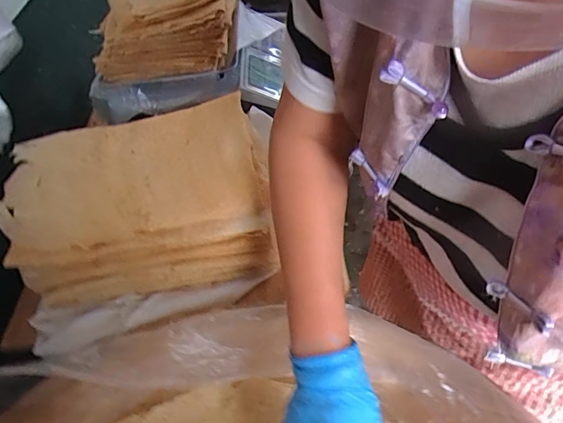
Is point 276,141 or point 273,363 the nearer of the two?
point 276,141

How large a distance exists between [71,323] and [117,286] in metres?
0.07

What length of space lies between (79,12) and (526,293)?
1.14m

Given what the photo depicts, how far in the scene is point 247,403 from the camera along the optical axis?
1.620 ft

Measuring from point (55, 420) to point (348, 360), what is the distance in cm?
33.6

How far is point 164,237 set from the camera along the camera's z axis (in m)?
0.49

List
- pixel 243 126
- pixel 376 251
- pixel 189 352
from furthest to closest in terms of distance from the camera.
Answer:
pixel 376 251, pixel 243 126, pixel 189 352

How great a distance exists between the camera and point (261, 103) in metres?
0.75

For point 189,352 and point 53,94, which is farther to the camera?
point 53,94

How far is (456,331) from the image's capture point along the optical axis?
47.9 cm

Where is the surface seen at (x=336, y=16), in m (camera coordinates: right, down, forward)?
(0.035, -0.125, 0.268)

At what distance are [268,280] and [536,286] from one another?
0.38 m

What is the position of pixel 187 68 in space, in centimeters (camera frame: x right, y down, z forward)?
(-15.0, -23.0, 68.9)

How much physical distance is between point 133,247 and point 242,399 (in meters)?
0.21

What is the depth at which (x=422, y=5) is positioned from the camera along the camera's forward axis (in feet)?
0.73

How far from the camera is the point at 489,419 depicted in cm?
39.7

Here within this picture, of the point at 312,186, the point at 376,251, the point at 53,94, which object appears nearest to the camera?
the point at 312,186

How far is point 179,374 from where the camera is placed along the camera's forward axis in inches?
18.97

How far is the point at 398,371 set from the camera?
446mm

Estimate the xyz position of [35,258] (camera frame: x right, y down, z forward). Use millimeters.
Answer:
(-269, 51, 490)

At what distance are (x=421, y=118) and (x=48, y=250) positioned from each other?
42.2 cm

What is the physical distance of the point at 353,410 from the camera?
0.35 m

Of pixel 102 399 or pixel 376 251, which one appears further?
pixel 376 251
